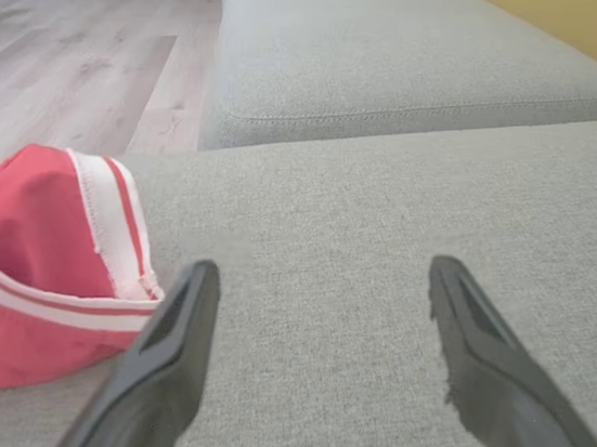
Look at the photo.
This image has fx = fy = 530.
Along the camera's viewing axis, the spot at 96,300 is 0.21m out.
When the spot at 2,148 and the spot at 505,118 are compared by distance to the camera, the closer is the spot at 505,118.
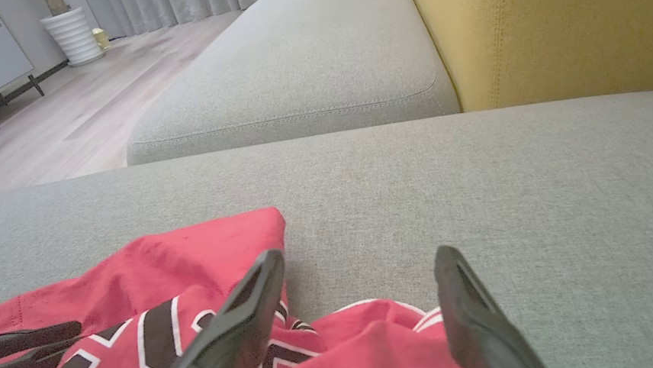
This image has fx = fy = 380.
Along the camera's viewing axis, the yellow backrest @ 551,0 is 0.42m out.
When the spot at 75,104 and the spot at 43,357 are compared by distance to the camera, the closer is the spot at 43,357.
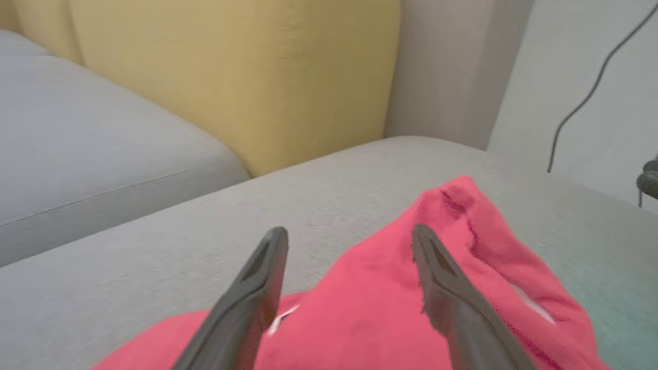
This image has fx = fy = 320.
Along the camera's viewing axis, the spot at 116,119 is 0.55m out.
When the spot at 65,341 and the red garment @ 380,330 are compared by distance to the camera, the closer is the red garment @ 380,330.
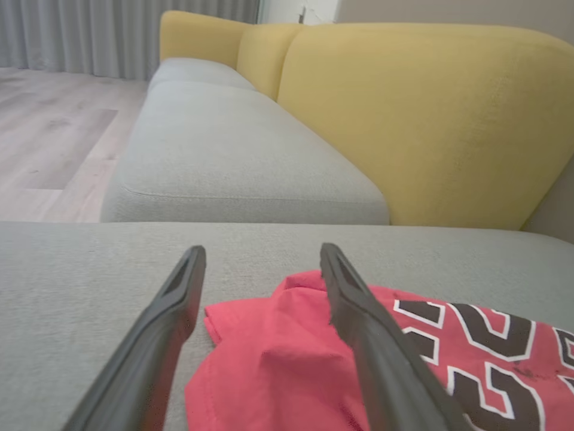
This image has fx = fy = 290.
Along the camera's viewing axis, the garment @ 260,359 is 0.15m out.
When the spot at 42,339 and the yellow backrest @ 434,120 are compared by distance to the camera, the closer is the spot at 42,339.
